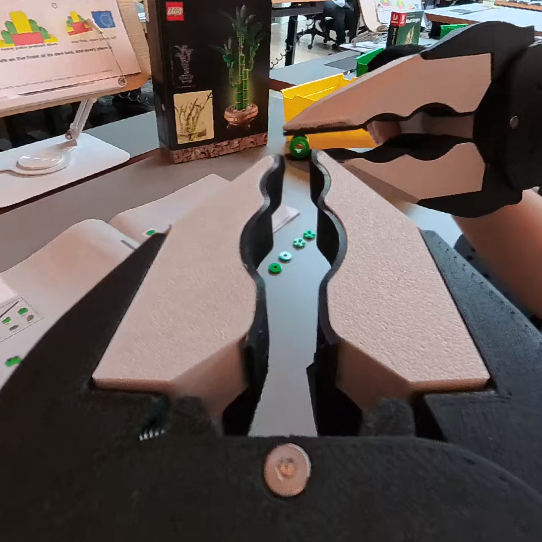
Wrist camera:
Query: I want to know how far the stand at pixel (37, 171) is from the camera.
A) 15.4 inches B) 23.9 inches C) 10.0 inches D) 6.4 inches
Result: B
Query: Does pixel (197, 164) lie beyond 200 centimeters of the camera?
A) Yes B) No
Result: B
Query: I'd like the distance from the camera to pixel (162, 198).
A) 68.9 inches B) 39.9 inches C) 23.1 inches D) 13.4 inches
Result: C
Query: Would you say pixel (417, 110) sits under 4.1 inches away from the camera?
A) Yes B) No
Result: B
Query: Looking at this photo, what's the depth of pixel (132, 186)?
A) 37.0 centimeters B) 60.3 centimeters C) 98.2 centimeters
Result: B
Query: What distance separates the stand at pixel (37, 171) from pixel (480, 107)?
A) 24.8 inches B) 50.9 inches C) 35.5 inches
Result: A
